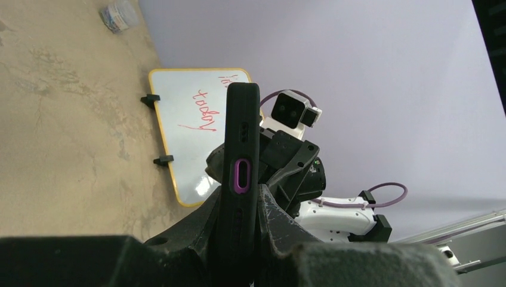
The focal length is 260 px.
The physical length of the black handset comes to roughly 6.1 cm.
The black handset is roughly 1.2 cm across.
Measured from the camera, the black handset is 8.3 cm away.
